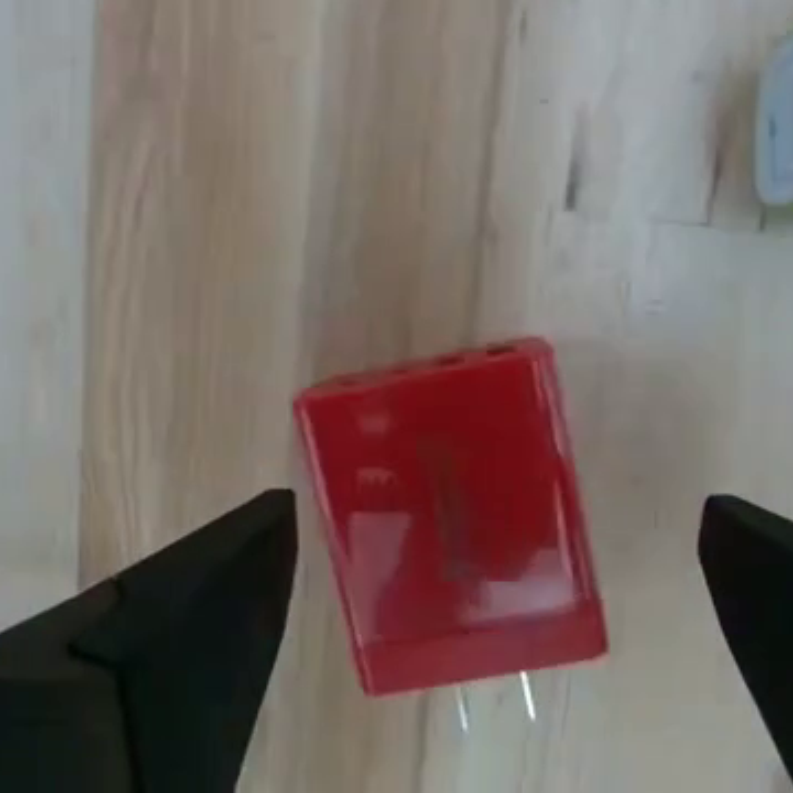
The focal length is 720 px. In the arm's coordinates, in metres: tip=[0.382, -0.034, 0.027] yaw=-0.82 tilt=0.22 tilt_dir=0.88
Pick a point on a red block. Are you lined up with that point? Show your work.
Red block: pixel (441, 465)
Spot straight below the gripper: (502, 520)
Gap right in the picture ≈ -0.010 m
Gap up in the picture ≈ 0.009 m
Picture right, in the arm's axes = (cos(yaw), sin(yaw)) = (cos(-0.82), sin(-0.82)) = (0.682, -0.731)
Picture up, in the arm's axes = (-sin(yaw), cos(yaw)) = (0.731, 0.682)
Move = gap right × picture right + gap up × picture up = -0.010 × (0.682, -0.731) + 0.009 × (0.731, 0.682) = (0.000, 0.013) m
Goal = tip + move = (0.382, -0.034) + (0.000, 0.013) = (0.382, -0.021) m
Length of the move = √(0.000² + 0.013²) = 0.013 m
Lined up (within 0.02 m)? 0.013 < 0.02, so yes
